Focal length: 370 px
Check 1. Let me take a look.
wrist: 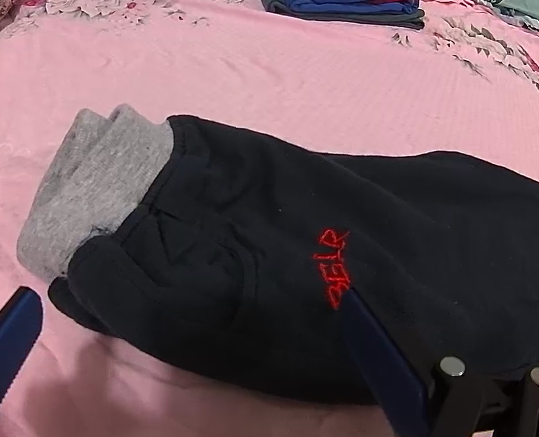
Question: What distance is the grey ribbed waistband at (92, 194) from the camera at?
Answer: 15.8 centimeters

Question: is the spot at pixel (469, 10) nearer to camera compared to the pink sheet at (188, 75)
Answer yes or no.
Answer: no

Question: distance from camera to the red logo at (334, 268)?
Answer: 17.1 centimeters

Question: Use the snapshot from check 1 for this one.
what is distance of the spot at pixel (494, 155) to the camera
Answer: 29.9 centimeters

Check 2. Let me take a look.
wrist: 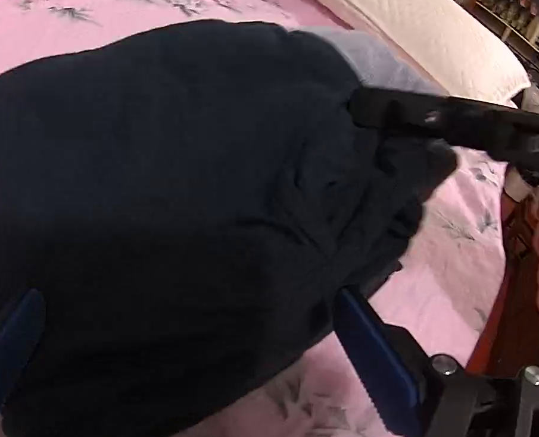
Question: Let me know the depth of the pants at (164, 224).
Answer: 11.8 centimeters

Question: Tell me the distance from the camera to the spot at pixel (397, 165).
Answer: 15.5 centimeters

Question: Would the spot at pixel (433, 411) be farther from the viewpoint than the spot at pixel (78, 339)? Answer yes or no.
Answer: no

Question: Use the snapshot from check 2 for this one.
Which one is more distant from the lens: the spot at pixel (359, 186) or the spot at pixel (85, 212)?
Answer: the spot at pixel (359, 186)

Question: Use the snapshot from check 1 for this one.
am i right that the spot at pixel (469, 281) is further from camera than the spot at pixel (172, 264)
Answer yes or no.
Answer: yes

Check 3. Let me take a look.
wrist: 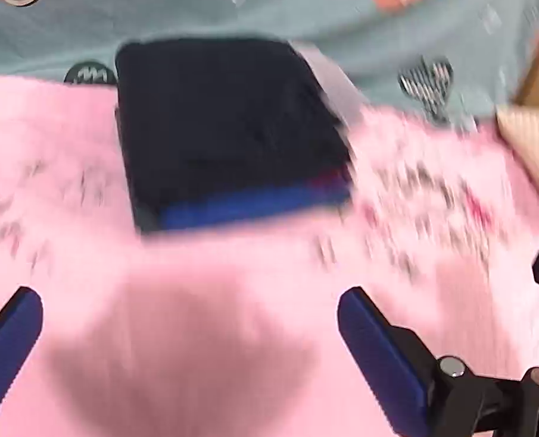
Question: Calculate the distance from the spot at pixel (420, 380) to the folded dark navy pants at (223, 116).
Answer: 26.3 centimeters

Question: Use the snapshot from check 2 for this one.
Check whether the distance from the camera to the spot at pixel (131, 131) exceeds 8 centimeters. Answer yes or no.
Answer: yes

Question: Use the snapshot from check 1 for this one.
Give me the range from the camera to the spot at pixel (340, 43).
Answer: 39.0 centimeters

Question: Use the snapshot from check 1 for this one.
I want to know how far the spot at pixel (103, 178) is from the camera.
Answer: 16.2 centimeters

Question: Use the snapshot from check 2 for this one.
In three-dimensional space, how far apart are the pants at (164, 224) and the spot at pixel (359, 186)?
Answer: 8.1 centimeters

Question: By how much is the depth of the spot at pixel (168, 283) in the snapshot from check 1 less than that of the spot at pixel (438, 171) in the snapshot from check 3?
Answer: 40.2 centimeters

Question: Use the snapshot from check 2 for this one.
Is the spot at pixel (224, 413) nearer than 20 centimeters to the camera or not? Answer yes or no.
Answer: yes

